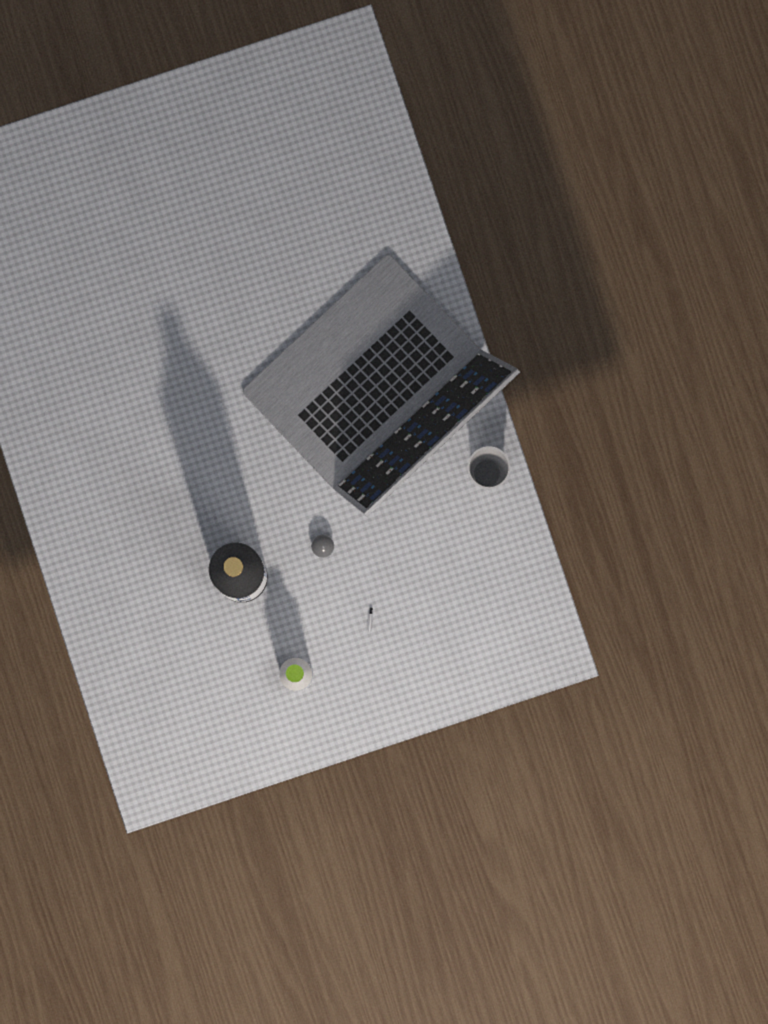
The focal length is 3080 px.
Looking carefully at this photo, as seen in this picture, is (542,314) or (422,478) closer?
(422,478)

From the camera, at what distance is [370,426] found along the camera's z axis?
5.267 meters

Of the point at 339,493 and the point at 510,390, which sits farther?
the point at 510,390

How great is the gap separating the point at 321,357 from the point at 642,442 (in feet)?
3.011

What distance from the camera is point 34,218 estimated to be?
530.8cm

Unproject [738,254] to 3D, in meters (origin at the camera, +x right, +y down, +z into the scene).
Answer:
(0.688, -0.499, 5.981)

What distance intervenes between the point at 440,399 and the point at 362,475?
186 mm

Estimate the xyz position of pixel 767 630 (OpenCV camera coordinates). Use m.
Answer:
(0.737, 0.228, 5.927)

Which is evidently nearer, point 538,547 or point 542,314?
point 538,547

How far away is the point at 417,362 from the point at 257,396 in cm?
28.0

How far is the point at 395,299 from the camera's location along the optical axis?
208.05 inches

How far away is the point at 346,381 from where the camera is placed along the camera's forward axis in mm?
5273

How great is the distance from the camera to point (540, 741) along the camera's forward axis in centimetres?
591.1

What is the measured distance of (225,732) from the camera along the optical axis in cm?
524.2

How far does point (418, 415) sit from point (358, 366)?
5.43 inches

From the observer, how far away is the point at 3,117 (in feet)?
19.693

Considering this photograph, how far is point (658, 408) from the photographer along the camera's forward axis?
595.9 centimetres
